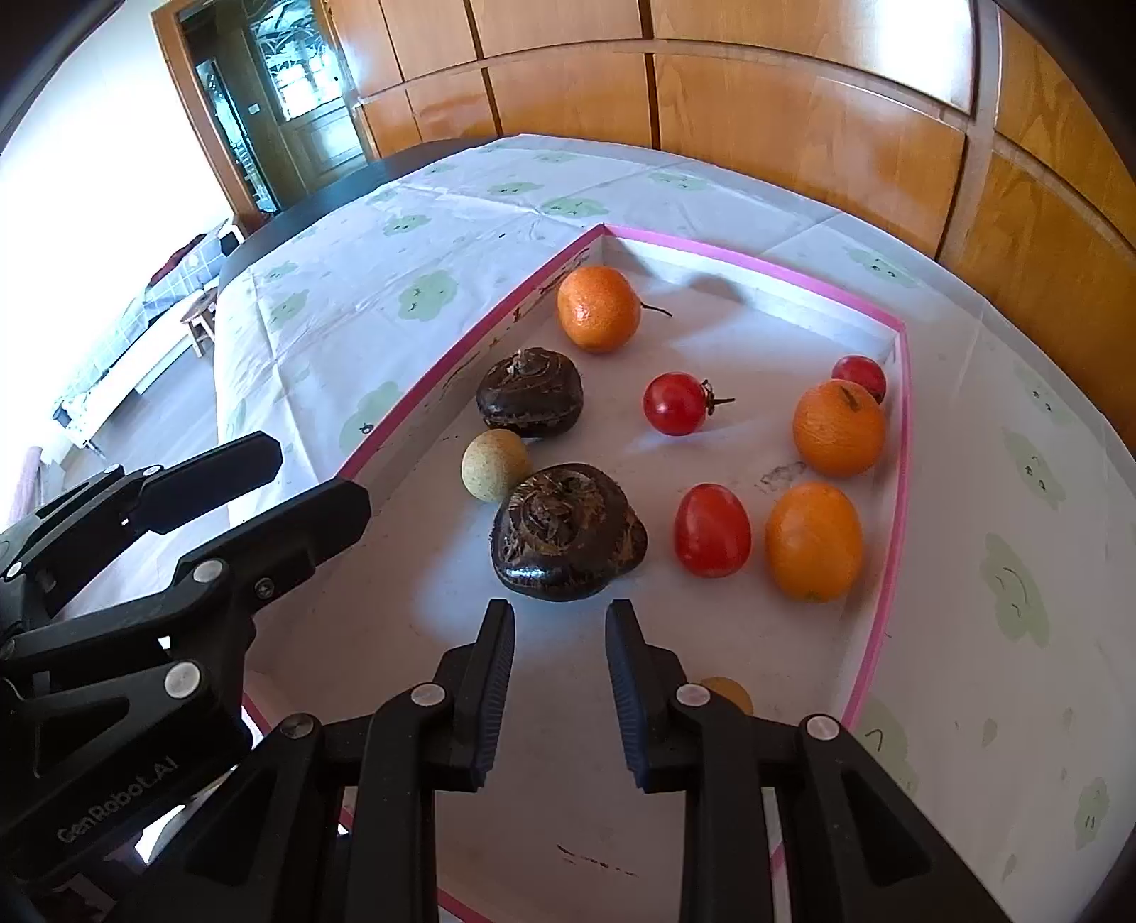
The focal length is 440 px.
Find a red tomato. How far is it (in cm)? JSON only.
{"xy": [712, 530], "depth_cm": 12.9}
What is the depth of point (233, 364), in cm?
29.2
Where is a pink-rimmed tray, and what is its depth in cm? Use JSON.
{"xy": [897, 498], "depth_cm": 12.2}
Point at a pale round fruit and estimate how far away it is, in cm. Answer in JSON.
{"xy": [495, 466], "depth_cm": 15.3}
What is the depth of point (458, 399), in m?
0.192
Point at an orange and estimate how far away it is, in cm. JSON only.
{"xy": [814, 540], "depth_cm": 11.7}
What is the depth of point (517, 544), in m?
0.134
